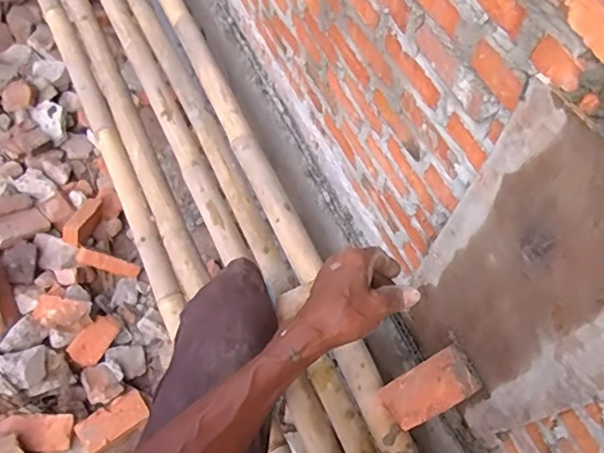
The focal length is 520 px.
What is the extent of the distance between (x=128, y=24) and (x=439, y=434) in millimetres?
1287

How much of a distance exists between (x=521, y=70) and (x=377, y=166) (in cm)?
44.7

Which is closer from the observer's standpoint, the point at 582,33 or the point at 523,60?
the point at 582,33

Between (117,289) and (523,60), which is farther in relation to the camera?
(117,289)

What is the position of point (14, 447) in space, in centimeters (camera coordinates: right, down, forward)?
(-64.0, 49.1, 115.3)

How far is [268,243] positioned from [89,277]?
62.1cm

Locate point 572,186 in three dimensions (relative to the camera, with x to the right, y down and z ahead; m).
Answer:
(0.280, -0.042, 0.537)

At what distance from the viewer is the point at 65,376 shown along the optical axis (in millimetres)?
1260

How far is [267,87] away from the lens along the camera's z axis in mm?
1392

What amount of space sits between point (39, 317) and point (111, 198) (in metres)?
0.415

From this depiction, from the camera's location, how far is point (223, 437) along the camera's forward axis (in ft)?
1.369

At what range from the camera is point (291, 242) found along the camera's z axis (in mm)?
1056

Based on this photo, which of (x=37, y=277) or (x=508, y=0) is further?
(x=37, y=277)

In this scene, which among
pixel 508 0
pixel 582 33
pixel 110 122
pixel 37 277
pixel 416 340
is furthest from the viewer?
pixel 37 277

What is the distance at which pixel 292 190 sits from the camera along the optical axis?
1337 millimetres

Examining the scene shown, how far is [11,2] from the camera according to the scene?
6.199ft

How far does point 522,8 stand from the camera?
52.8cm

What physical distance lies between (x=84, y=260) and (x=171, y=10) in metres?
0.714

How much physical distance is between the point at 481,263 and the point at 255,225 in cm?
51.0

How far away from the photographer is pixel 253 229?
109.6cm

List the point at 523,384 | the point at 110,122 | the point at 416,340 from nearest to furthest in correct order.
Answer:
the point at 523,384, the point at 416,340, the point at 110,122

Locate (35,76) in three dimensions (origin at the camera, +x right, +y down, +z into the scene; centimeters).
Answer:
(-87.6, -49.4, 170.3)

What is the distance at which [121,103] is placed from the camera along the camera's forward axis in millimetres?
1279
